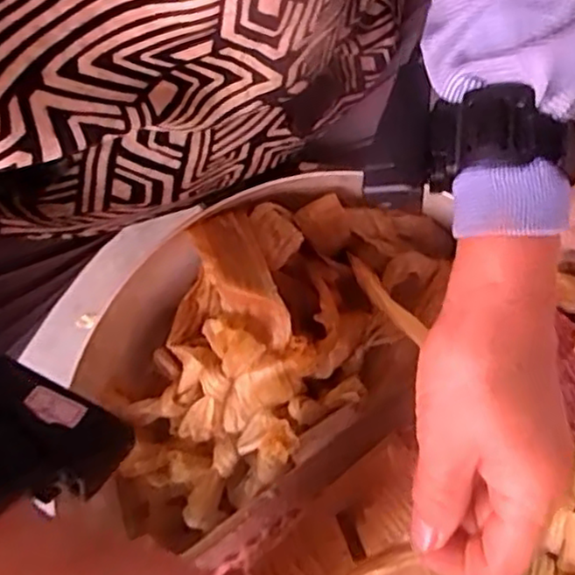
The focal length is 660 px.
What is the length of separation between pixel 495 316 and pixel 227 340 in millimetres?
194

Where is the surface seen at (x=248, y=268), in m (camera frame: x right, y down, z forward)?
(-0.019, -0.015, 0.405)

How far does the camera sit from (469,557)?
0.290 metres

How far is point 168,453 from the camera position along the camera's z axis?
454 mm

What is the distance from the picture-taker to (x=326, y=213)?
43.5 centimetres

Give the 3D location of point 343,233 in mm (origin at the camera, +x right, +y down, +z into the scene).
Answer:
(39, -38, 448)

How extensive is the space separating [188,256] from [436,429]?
0.230m

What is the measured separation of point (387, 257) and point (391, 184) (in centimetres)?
16.6

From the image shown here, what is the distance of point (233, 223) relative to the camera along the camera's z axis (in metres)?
0.420

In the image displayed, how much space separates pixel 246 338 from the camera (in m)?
0.416

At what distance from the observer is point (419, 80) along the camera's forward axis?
0.993 feet

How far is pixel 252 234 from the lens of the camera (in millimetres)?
416

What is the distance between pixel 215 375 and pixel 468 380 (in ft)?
0.638

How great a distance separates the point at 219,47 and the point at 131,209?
0.122m

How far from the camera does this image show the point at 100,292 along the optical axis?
0.729m

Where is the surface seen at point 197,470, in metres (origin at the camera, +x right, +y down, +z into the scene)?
(-0.046, 0.101, 0.446)

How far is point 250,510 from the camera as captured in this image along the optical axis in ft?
1.274
